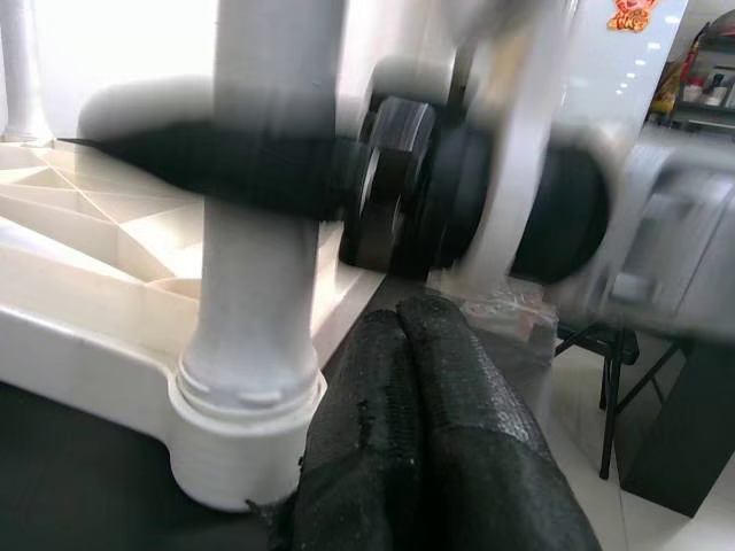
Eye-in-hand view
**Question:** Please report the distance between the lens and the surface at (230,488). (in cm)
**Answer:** 18.5 centimetres.

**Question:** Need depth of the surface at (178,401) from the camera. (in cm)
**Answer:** 18.4 centimetres.

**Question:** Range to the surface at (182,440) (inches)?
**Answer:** 7.2 inches.

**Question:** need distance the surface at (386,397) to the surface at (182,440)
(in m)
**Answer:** 0.151 metres.

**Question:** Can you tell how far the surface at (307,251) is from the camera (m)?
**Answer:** 0.161 metres.

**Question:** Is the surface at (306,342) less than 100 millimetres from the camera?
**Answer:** No.

